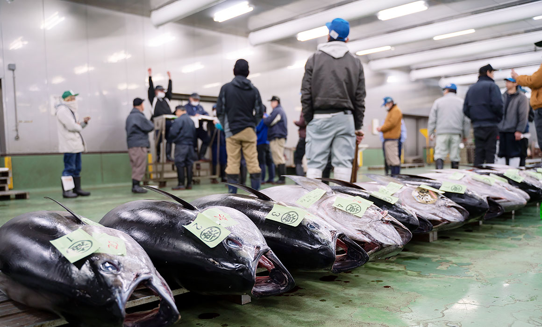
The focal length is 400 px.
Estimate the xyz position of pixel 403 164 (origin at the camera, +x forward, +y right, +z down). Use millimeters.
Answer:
(17031, 5634, 30)

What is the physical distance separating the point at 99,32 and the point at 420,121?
54.4ft

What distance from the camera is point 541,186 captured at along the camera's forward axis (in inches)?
148

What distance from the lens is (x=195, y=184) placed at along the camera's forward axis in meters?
9.54

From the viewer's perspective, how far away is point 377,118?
17.8 metres

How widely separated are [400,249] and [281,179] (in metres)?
7.09

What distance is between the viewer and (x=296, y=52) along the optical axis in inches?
581

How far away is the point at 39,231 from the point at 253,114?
4.19 meters

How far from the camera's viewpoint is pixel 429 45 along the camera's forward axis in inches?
595

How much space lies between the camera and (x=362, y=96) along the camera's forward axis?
4.15 meters

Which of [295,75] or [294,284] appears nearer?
[294,284]

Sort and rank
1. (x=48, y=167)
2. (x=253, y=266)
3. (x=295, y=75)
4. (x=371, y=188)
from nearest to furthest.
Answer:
(x=253, y=266) → (x=371, y=188) → (x=48, y=167) → (x=295, y=75)

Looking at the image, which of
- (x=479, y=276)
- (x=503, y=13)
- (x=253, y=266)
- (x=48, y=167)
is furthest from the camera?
(x=503, y=13)

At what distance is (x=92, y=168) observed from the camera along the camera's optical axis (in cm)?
982

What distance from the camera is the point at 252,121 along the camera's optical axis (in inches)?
211

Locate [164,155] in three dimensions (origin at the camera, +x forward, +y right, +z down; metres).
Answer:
(10.70, -2.83, -0.21)

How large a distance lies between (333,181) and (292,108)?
11962mm

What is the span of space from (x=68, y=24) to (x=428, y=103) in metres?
17.1

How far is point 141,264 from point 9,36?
959 cm

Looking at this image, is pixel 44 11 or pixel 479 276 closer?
pixel 479 276

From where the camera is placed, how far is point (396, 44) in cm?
1276

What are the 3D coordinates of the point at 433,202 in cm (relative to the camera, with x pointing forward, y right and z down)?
(263, 107, 25)

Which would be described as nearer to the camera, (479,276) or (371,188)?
(479,276)
